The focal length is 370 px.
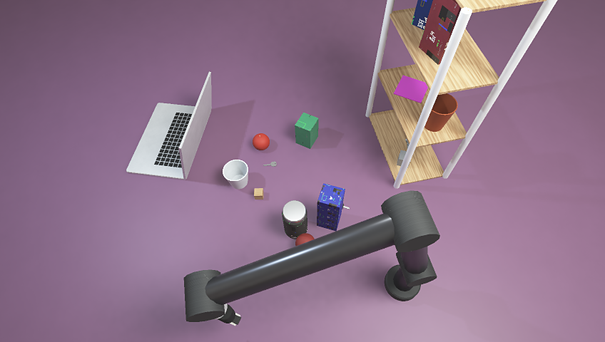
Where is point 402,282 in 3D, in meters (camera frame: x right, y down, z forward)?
(0.290, 0.326, 1.076)

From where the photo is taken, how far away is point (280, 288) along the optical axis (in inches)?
46.39

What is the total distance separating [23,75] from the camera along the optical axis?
1.71 meters

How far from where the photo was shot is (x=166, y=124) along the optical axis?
1.52 meters

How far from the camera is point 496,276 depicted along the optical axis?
46.52 inches

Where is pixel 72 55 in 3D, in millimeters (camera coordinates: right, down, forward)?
(-1106, -554, 1774)

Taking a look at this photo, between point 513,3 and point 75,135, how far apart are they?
158.0 cm

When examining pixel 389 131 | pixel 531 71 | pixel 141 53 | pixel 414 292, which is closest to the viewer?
pixel 414 292

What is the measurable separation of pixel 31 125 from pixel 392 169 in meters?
1.50

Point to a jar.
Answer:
(295, 219)

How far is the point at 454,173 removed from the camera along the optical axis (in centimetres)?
138.5

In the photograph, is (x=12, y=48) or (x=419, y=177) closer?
(x=419, y=177)

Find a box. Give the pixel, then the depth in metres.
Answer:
(439, 28), 0.937 metres

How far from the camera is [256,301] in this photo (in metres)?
1.16

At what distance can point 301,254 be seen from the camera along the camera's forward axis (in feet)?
2.39

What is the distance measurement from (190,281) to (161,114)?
96.0 cm

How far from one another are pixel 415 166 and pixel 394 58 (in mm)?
600

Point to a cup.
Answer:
(441, 107)

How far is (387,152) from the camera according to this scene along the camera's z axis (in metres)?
1.43

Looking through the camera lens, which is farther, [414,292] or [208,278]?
[414,292]
